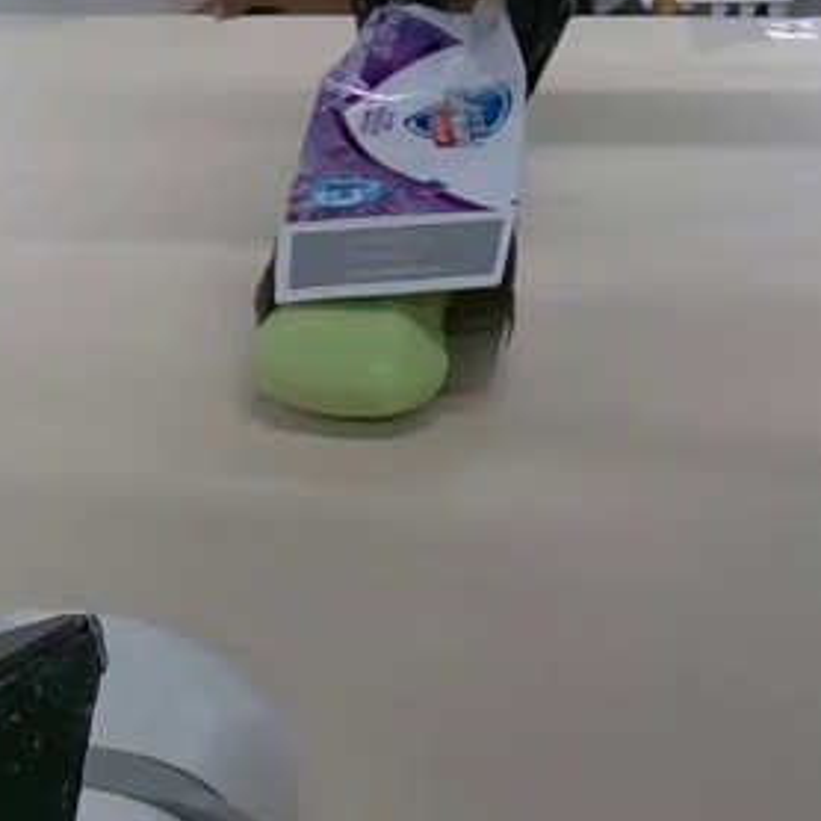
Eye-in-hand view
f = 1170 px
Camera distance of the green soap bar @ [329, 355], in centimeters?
28.1
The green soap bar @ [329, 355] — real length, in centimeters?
4.7
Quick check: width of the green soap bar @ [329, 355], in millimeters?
29
